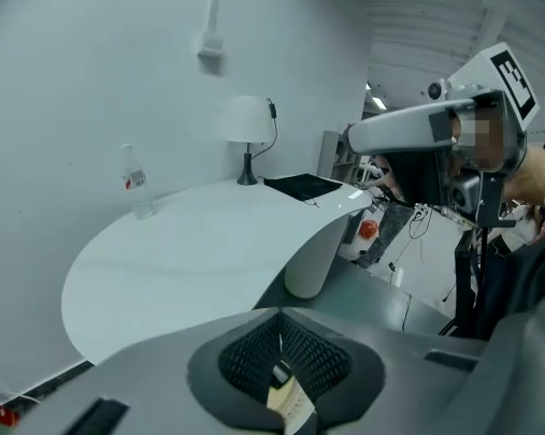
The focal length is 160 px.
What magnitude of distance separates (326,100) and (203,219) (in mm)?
1285

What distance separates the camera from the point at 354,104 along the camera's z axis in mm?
1464

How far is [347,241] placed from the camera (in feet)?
6.77

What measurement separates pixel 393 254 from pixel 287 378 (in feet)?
6.97

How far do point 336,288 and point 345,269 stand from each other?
0.24 m

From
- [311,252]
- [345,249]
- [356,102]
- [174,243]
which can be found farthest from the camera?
[345,249]

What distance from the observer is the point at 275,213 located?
1.728 feet

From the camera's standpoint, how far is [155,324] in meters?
0.20

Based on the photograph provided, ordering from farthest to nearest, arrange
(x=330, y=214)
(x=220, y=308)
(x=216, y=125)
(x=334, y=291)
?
(x=334, y=291) → (x=216, y=125) → (x=330, y=214) → (x=220, y=308)

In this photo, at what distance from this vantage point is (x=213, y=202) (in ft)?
1.86

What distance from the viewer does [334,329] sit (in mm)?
70

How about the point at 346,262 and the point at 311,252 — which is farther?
the point at 346,262

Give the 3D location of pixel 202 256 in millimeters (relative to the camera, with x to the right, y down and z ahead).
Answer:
(-156, 85, 340)

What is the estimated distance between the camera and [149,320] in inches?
7.83

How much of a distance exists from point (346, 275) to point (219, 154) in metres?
1.23

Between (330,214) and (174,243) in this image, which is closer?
(174,243)

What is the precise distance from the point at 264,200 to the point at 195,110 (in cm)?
45.4

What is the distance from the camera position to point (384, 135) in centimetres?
9.2

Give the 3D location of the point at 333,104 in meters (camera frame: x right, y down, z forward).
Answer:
(0.510, -0.977, 1.199)

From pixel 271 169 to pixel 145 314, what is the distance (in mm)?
929

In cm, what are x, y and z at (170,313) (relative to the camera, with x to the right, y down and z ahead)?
(-17.2, 15.5, 21.8)

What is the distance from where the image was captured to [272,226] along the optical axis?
0.46 meters

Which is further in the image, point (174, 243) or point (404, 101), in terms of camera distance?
point (404, 101)
